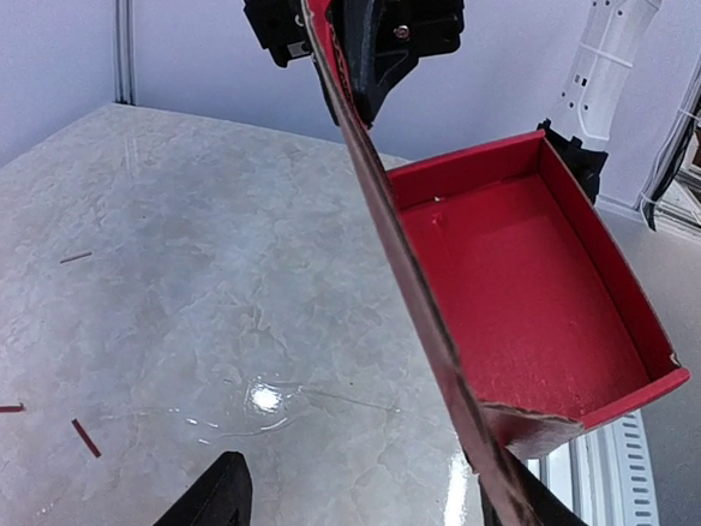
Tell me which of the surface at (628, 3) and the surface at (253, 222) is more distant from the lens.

surface at (253, 222)

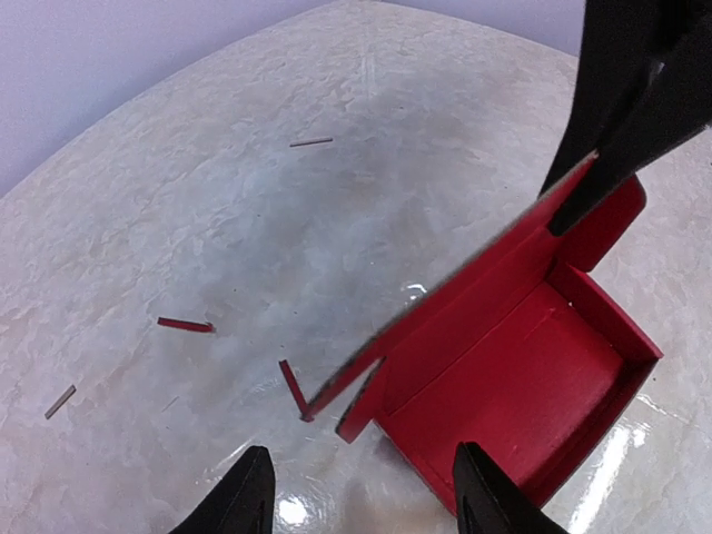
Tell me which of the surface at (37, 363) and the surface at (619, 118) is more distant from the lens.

surface at (37, 363)

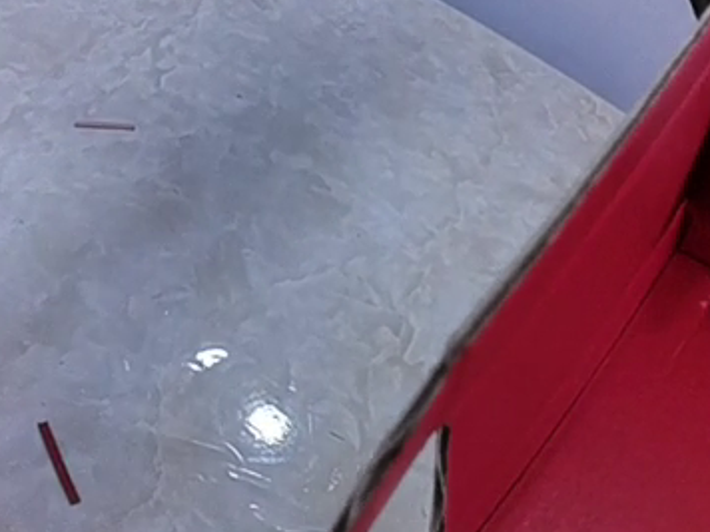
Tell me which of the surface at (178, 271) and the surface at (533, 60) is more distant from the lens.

surface at (533, 60)

